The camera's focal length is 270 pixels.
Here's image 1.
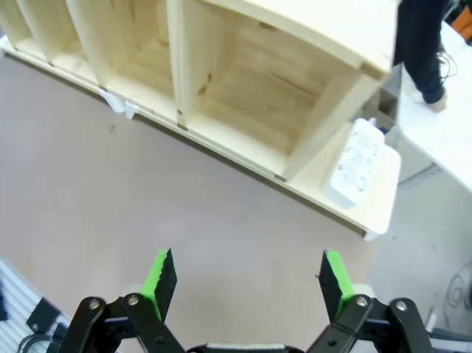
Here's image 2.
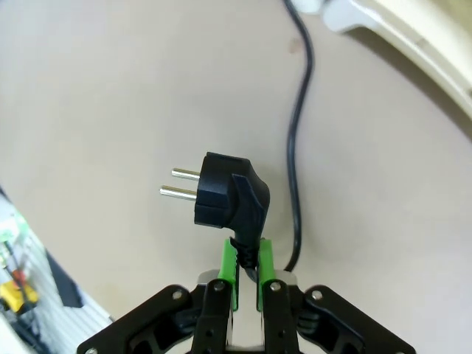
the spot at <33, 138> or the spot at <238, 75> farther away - The spot at <33, 138>
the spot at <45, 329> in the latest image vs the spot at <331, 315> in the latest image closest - The spot at <331, 315> in the latest image
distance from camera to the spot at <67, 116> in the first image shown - 49.4 centimetres
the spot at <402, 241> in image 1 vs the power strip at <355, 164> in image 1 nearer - The power strip at <355, 164> in image 1
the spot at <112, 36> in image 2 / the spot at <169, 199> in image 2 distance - 19.7 centimetres
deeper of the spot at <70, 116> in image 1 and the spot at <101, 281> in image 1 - The spot at <70, 116> in image 1
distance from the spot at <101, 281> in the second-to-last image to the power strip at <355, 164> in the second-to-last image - 49.5 centimetres
